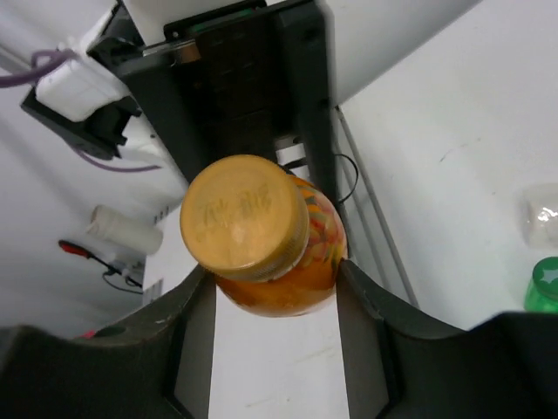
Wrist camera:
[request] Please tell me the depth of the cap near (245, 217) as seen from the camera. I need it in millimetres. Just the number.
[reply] 105
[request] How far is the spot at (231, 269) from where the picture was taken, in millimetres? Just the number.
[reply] 103
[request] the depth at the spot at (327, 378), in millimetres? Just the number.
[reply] 482
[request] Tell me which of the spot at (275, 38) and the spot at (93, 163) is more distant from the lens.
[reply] spot at (93, 163)
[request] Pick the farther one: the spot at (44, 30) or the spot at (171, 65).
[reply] spot at (44, 30)
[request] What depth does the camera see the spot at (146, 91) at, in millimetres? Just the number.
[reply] 146
